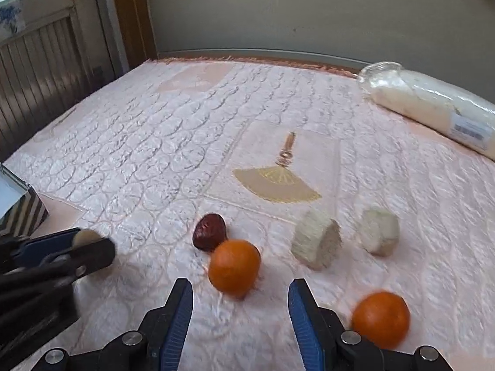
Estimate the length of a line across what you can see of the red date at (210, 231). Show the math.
Physical size ~ 2.6 cm
Edge pixels: (195, 247), (223, 219)
Size in the image = sqrt((223 - 195)**2 + (247 - 219)**2) = 40 px
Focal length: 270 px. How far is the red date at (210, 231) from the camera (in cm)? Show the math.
Distance = focal length * physical size / size in the image = 270 * 2.6 / 40 = 17.6 cm
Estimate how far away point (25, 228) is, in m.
0.190
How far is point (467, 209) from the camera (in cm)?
17.9
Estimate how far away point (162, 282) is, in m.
0.164
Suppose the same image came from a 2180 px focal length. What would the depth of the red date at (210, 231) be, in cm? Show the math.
Distance = focal length * physical size / size in the image = 2180 * 2.6 / 40 = 141.7 cm
